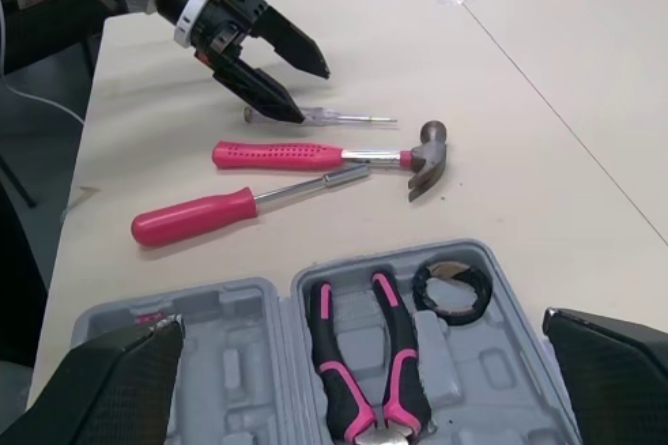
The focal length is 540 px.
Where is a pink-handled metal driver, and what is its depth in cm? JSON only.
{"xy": [172, 223], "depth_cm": 36.8}
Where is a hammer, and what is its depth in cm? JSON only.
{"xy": [426, 161], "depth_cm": 38.1}
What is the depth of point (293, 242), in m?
0.36
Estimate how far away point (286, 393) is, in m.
0.26
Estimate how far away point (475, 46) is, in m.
0.51
